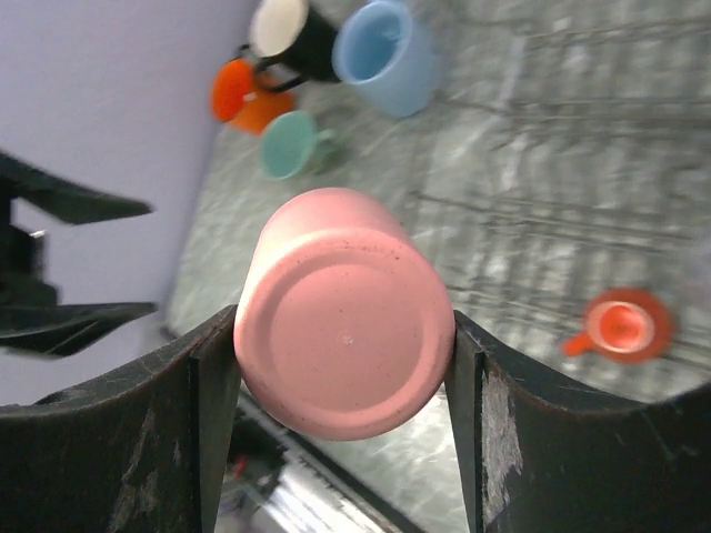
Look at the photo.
**Is the camera closer to the spot at (296, 33) than to the spot at (591, 273)? Write 1 for yes and 0 for no.**
0

**What's the camera-distance offset of the spot at (36, 368) beyond the spot at (284, 368)? Answer in a sentence.**
Subtracting the depth of the spot at (284, 368) from that of the spot at (36, 368) gives 0.562 meters.

**Of the spot at (492, 392) and the spot at (677, 318), which sits deeper in the scene? Answer in a sentence.**
Of the spot at (492, 392) and the spot at (677, 318), the more remote from the camera is the spot at (677, 318).

**What distance separates the spot at (212, 489) from the camera? Answer in a sentence.**
The spot at (212, 489) is at a depth of 0.102 meters.

